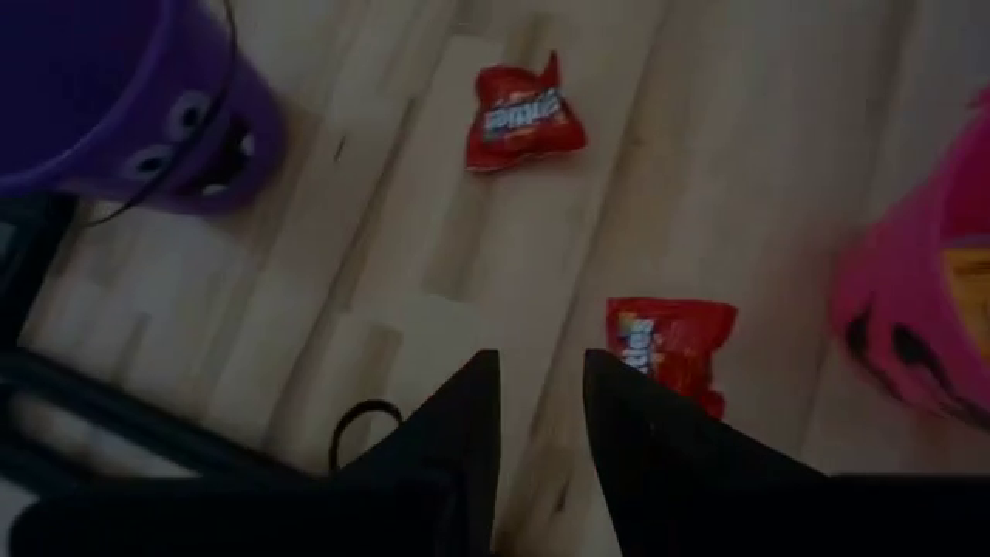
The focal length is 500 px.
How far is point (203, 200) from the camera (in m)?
0.319
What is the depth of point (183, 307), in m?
0.349
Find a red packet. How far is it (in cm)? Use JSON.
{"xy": [667, 344], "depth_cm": 26.8}
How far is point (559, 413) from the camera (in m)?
0.294
